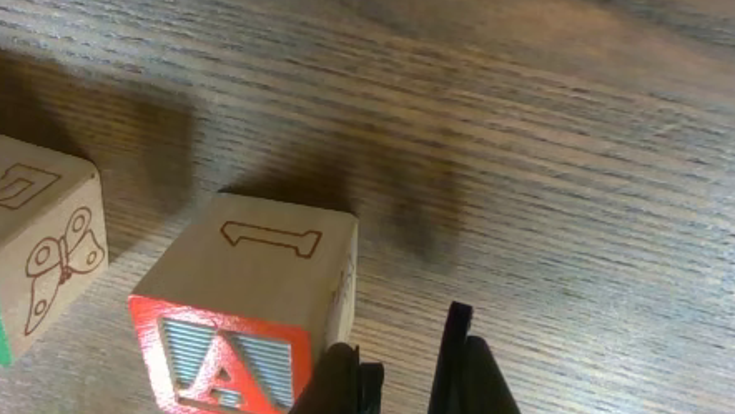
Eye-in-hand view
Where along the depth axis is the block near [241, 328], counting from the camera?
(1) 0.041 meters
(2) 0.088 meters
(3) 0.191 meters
2

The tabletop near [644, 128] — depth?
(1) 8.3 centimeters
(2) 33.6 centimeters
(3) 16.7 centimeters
1

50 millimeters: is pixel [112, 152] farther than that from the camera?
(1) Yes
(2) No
1

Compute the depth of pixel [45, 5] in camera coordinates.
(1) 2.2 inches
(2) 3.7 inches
2

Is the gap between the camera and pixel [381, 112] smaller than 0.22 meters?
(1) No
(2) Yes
2

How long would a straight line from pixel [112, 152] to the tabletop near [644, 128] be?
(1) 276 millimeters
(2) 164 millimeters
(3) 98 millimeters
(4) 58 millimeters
3

